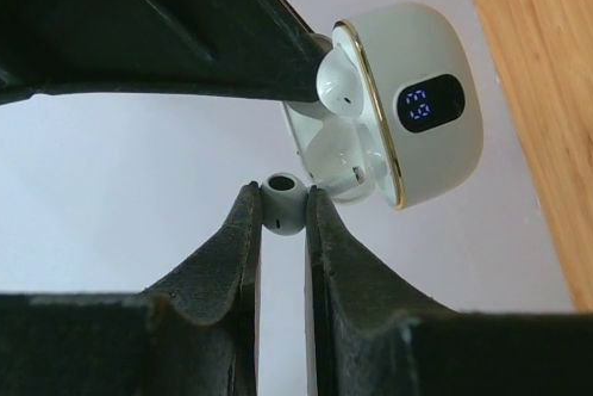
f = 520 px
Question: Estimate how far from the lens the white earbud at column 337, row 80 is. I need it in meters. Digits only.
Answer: 0.13

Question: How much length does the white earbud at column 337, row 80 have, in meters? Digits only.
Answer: 0.02

